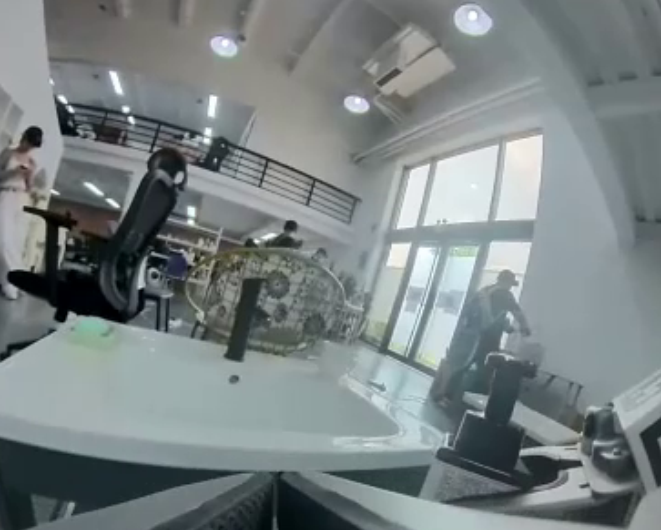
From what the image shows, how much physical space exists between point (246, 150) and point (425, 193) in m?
3.80

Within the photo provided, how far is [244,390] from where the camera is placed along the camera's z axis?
1.313 feet

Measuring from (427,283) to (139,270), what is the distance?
488.3 cm

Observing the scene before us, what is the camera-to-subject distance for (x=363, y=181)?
7.11 meters

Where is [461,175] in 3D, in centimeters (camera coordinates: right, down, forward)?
(246.2, -173.0, 522.2)

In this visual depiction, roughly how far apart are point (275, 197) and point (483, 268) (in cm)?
423.9

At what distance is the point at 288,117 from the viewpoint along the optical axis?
236.23 inches

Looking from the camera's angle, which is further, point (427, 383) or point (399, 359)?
point (399, 359)

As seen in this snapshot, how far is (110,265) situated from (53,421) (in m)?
1.00

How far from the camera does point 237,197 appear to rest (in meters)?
5.66

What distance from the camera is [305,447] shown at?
26.2cm

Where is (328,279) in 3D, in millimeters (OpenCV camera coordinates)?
(-4, 40, 786)

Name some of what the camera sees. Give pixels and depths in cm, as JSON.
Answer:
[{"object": "faucet", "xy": [250, 317], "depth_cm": 55.0}]

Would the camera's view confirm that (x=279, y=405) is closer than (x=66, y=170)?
Yes

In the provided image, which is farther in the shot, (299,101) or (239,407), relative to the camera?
(299,101)

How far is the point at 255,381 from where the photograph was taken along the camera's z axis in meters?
0.46

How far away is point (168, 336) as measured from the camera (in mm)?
529

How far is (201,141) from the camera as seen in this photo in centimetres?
563.9
